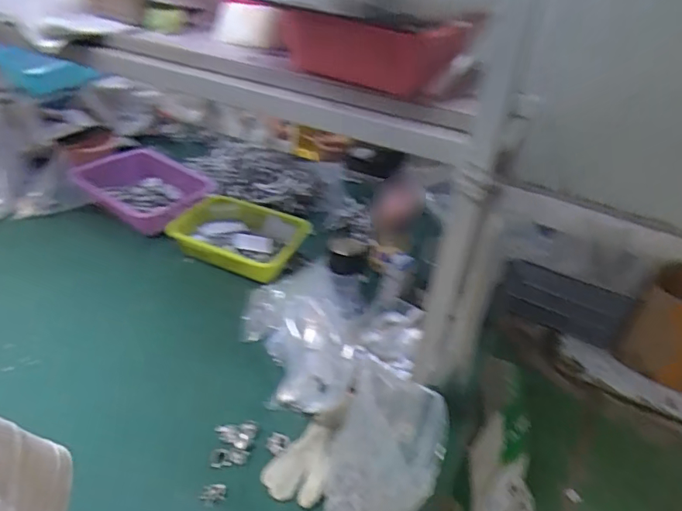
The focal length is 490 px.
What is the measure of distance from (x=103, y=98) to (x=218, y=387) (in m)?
0.961

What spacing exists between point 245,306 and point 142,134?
754 millimetres

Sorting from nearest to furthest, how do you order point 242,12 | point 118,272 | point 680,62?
point 242,12 < point 118,272 < point 680,62

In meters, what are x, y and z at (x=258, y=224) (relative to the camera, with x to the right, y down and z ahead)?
(-0.187, -0.069, 1.105)

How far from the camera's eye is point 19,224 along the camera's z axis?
109.2cm

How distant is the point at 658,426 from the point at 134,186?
5.969ft

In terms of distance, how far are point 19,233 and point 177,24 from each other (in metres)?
0.672

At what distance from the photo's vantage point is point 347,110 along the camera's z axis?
598mm

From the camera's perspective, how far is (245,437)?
71.1 centimetres

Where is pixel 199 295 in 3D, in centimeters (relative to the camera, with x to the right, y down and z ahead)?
(-30.0, 8.5, 103.4)

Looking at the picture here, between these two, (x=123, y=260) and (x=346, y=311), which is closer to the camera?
(x=346, y=311)

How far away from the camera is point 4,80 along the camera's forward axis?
1.227 meters

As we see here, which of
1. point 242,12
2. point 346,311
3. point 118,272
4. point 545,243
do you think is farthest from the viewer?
point 545,243

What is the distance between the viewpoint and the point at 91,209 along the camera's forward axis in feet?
3.698

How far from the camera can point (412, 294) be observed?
3.248ft

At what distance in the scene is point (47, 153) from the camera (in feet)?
3.979

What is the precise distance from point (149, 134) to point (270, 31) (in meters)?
0.936

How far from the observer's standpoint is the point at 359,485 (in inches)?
24.82

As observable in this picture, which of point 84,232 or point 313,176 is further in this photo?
point 313,176

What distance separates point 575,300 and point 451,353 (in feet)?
4.587

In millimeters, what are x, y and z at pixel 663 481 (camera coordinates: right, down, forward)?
(1010, 711, 1530)

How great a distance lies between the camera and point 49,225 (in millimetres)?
1106

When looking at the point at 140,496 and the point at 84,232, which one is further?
the point at 84,232
